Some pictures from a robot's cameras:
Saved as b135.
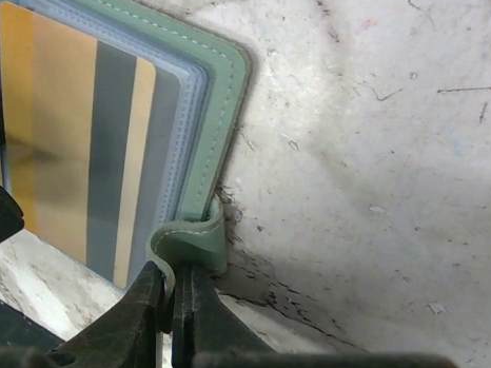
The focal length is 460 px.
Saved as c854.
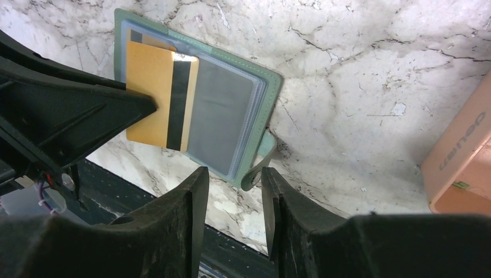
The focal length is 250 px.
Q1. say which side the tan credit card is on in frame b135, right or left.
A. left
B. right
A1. A.

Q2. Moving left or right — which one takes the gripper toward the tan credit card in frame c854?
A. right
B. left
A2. B.

